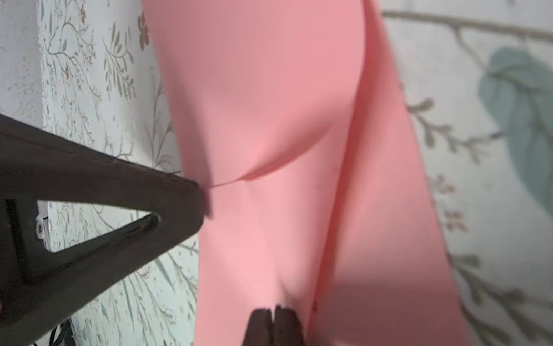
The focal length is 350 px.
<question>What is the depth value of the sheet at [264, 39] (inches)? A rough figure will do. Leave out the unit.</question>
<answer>3</answer>
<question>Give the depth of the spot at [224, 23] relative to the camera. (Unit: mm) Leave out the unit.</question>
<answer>102</answer>
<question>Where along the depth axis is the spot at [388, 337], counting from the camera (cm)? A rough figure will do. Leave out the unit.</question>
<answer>8</answer>
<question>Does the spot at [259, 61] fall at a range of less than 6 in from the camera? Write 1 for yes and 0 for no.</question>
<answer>1</answer>
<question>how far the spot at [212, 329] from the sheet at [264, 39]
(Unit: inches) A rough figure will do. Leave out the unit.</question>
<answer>4</answer>
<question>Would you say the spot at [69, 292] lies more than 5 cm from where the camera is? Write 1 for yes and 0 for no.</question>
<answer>1</answer>
